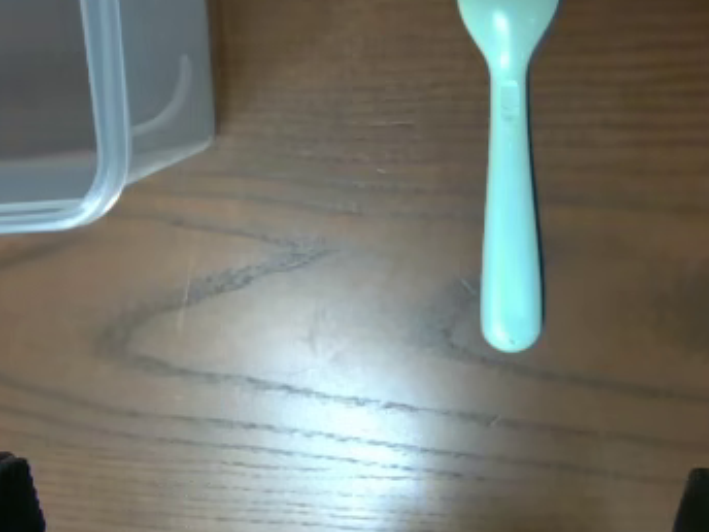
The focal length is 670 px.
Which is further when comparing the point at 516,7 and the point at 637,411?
the point at 637,411

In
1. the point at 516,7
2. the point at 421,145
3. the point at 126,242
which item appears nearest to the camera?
the point at 516,7

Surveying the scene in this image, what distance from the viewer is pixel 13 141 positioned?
27.1cm

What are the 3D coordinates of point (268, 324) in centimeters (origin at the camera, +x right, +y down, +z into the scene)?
(-3.5, 2.4, 27.4)

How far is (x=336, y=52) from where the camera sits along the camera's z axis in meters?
0.242

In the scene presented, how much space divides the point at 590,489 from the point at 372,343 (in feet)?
0.348

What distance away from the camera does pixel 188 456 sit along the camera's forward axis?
0.974ft

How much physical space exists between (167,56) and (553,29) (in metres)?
0.137

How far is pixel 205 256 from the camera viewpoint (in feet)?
0.889

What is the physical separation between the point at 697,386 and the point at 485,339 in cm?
8.0

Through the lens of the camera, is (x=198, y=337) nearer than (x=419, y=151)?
No

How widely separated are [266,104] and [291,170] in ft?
0.086

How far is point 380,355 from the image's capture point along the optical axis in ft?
0.883

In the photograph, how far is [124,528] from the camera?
0.314m

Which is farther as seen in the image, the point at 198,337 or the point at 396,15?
the point at 198,337

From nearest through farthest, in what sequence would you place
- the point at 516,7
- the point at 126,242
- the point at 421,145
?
the point at 516,7 → the point at 421,145 → the point at 126,242

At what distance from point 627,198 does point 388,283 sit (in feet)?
0.302

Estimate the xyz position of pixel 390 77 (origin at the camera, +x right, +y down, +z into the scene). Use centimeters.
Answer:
(1.3, -6.8, 24.1)

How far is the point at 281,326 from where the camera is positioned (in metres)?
0.274

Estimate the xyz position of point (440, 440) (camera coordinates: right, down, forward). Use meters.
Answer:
(0.035, 0.071, 0.274)

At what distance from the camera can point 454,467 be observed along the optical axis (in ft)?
0.906

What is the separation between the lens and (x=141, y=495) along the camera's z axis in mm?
307

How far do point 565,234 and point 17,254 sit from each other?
0.741 feet
